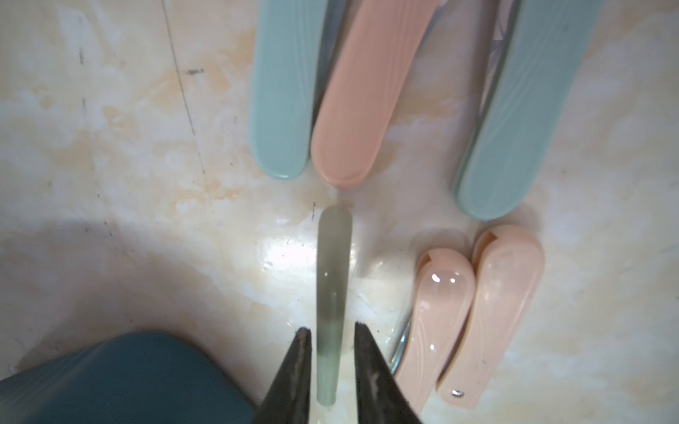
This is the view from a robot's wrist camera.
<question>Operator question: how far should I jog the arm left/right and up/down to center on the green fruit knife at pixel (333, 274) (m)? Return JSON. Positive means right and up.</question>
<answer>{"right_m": 0.00, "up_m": 0.02}</answer>
